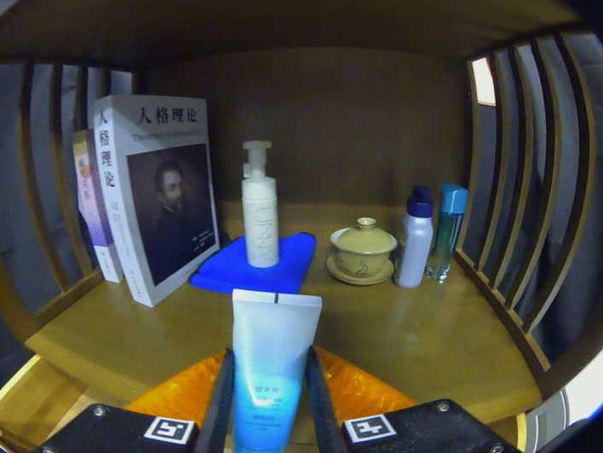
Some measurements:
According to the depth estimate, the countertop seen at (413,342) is 23.6 centimeters from the camera.
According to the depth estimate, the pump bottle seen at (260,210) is 33.8 centimeters from the camera.
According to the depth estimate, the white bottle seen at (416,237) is 30.2 centimeters from the camera.
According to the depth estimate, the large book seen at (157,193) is 28.0 centimeters from the camera.
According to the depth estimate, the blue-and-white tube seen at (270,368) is 11.3 centimeters from the camera.
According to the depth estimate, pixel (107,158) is 21.7 centimeters from the camera.
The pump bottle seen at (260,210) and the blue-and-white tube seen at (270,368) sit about 24.8 centimeters from each other.
